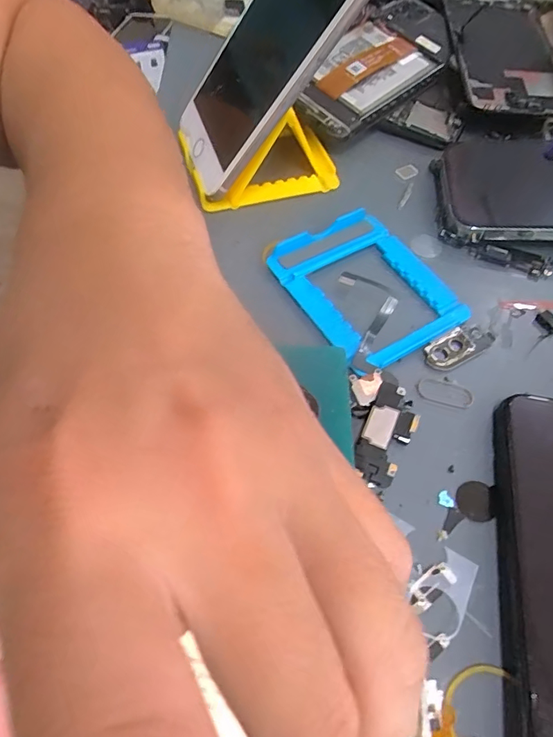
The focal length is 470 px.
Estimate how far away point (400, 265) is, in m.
0.227
